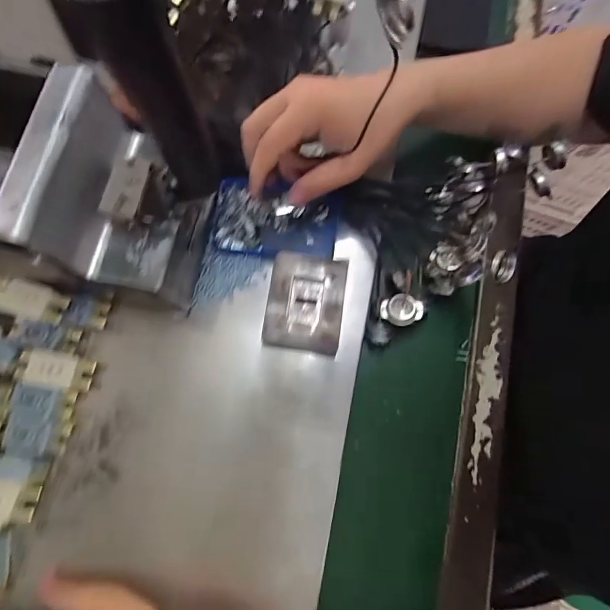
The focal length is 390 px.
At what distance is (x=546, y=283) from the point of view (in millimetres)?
434

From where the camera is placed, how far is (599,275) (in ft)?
1.352

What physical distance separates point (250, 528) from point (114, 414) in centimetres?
15.2

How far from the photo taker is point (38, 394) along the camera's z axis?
32.3 cm

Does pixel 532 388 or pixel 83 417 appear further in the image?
pixel 532 388

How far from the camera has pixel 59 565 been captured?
0.318m

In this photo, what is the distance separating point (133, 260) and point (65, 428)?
0.159 metres

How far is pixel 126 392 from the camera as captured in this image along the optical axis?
1.147 feet

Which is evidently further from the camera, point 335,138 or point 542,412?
point 542,412

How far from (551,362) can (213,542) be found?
0.385m

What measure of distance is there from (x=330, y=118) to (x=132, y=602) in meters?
0.384

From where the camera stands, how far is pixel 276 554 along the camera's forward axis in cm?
32.8

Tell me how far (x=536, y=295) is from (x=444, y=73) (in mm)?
255

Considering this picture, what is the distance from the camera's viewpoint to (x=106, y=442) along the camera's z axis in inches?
13.05

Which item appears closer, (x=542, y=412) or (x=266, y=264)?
(x=266, y=264)

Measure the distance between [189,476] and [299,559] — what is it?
11.5 cm

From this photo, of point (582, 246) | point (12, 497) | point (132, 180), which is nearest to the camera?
point (132, 180)

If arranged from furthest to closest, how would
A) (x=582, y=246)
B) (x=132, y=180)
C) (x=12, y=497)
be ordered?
(x=582, y=246) > (x=12, y=497) > (x=132, y=180)

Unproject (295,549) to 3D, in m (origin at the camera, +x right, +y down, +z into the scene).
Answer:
(-0.008, 0.203, 0.327)

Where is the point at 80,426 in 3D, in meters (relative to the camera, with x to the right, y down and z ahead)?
(-0.190, 0.103, 0.333)

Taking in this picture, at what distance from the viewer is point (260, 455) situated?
1.148ft

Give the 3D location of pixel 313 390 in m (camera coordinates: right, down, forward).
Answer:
(0.008, 0.080, 0.371)

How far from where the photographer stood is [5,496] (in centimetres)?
30.7
